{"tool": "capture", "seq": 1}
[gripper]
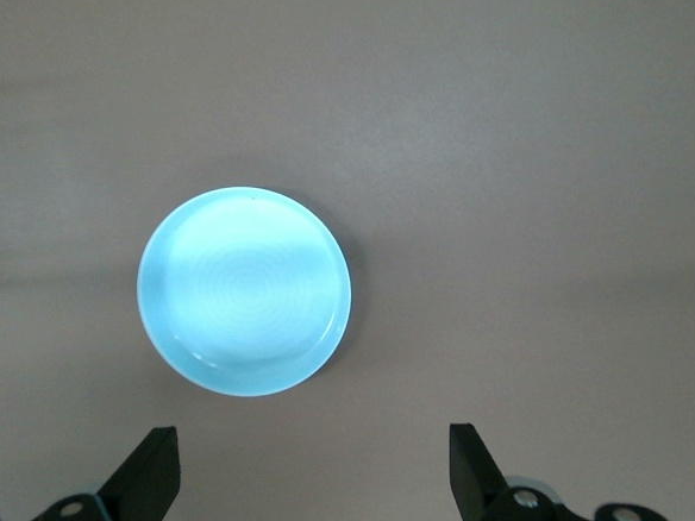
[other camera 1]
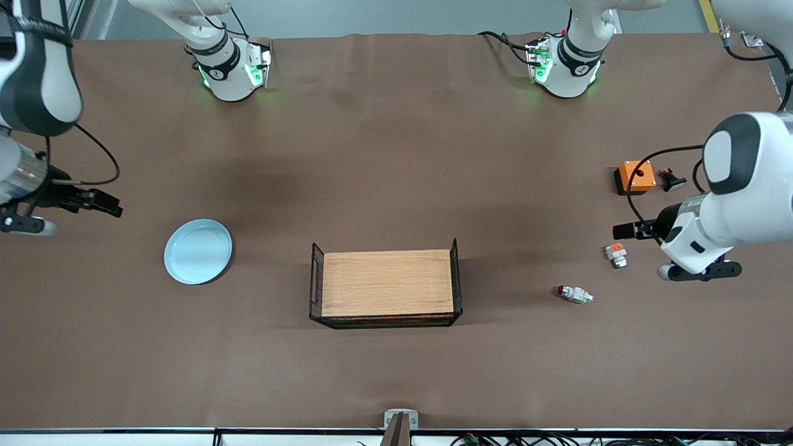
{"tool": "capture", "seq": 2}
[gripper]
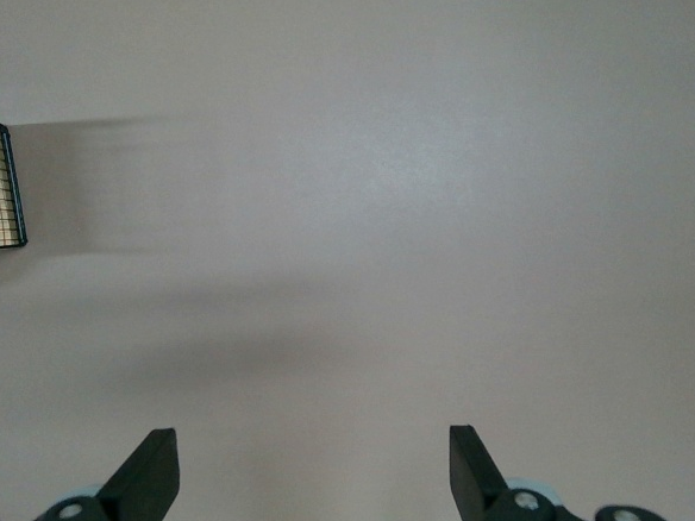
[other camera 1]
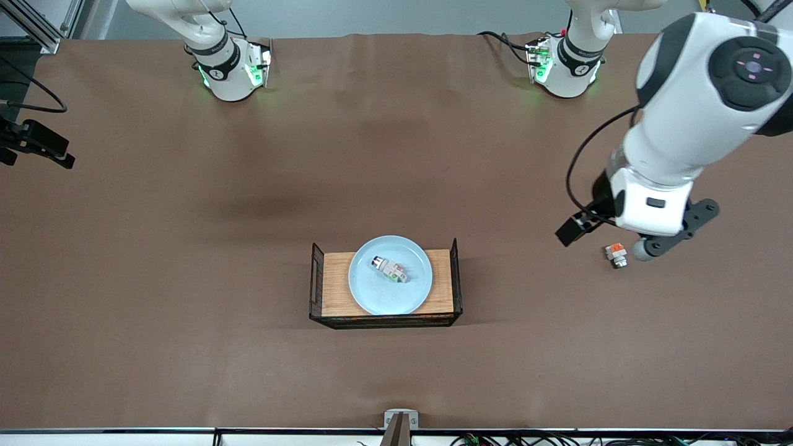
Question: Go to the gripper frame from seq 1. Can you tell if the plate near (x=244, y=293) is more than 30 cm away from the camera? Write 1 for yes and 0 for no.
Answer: 1

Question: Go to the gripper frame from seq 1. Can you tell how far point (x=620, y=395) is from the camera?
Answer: 43.3 cm

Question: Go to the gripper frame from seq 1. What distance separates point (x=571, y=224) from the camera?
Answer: 40.9 cm

